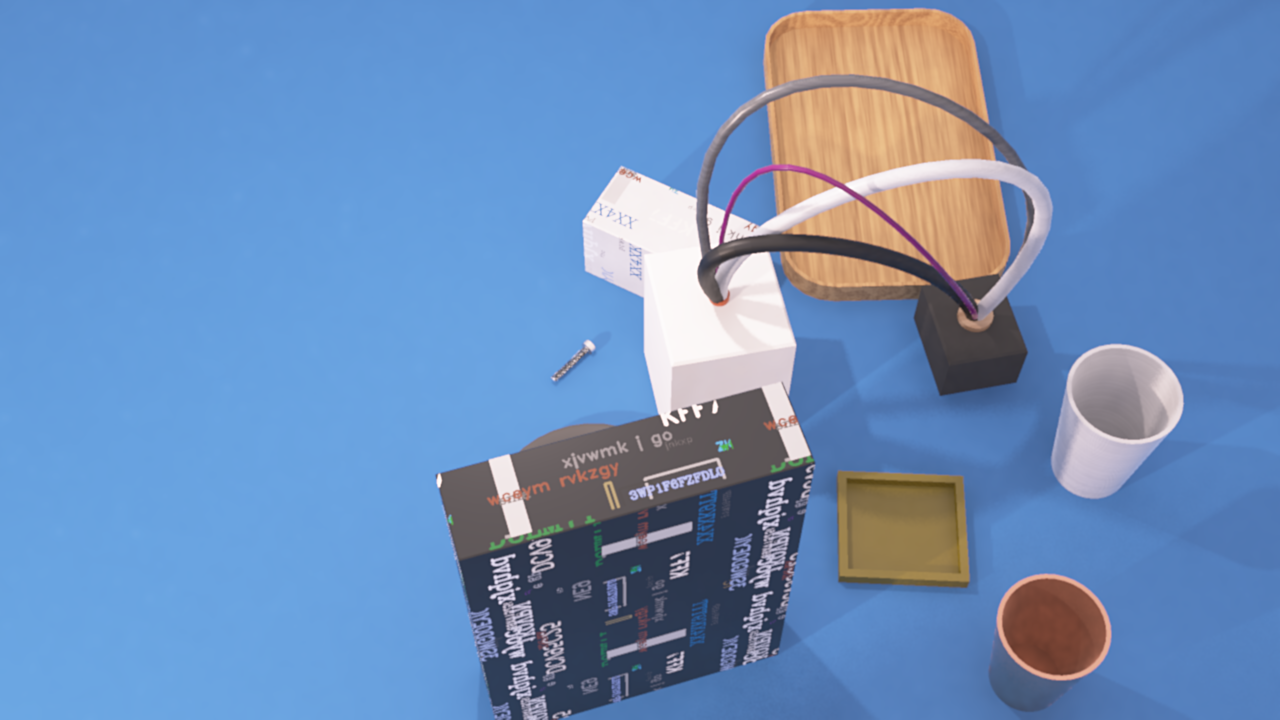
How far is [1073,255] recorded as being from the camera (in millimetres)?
1375

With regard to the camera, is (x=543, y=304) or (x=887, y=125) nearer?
(x=543, y=304)

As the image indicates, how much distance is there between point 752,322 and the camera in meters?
1.174

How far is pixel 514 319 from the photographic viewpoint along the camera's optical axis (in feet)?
4.406

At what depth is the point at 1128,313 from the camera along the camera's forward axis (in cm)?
134.5

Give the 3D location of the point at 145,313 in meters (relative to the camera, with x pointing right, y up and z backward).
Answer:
(-0.409, 0.038, -1.347)

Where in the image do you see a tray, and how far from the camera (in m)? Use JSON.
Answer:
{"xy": [902, 529], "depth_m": 1.240}

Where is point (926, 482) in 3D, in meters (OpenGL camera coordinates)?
(0.220, -0.094, -1.253)

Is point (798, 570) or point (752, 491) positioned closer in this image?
point (752, 491)

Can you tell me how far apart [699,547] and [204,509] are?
45.8 cm

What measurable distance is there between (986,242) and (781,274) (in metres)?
0.177

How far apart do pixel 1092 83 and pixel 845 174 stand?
0.254 meters

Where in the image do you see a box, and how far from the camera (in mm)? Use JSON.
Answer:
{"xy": [631, 553], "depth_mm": 962}

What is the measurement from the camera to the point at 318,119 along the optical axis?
145.3cm

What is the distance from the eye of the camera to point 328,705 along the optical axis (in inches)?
46.14

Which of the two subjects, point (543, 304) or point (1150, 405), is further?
point (543, 304)

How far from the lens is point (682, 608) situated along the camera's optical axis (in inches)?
41.69

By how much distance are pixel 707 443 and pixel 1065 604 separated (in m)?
0.347

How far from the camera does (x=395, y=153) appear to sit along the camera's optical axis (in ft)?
4.702
